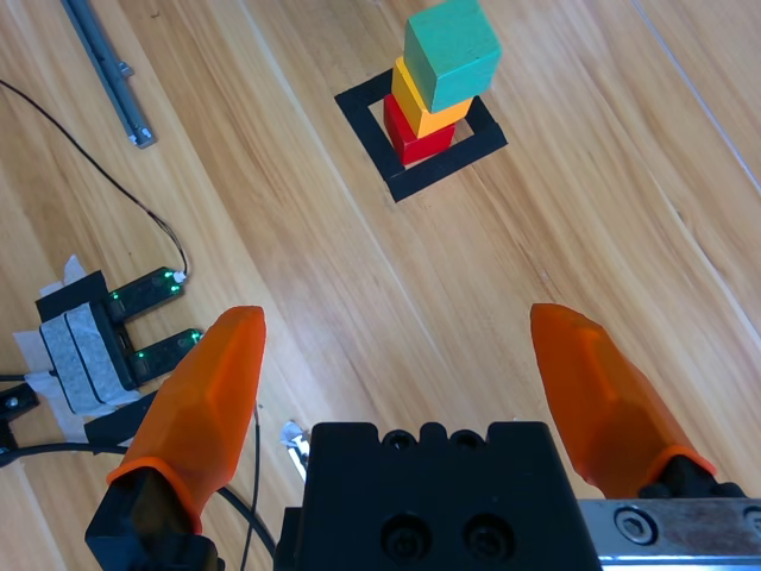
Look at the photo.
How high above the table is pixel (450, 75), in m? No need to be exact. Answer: ~0.11 metres
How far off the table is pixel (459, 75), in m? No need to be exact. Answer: ~0.11 metres
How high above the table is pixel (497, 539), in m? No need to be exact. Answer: ~0.29 metres
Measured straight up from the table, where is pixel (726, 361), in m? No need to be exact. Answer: ~0.00 metres
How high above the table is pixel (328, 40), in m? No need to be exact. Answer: ~0.00 metres
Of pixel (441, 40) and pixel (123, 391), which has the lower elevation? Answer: pixel (123, 391)
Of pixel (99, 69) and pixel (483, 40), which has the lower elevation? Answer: pixel (99, 69)
